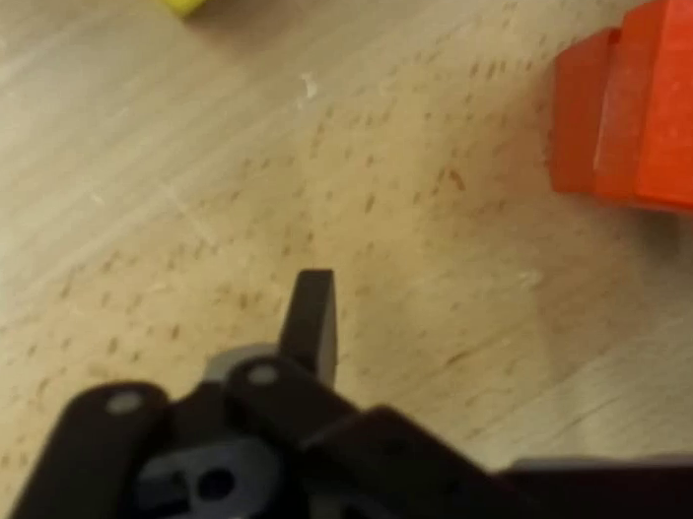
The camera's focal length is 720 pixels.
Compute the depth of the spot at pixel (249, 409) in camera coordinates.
0.107 metres

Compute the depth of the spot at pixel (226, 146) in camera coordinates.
0.167 metres

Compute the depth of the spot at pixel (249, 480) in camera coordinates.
0.117 metres

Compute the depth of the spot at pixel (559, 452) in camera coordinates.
0.179 metres

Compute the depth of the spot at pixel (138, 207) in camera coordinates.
0.167 metres

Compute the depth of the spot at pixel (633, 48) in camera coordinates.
0.130 metres

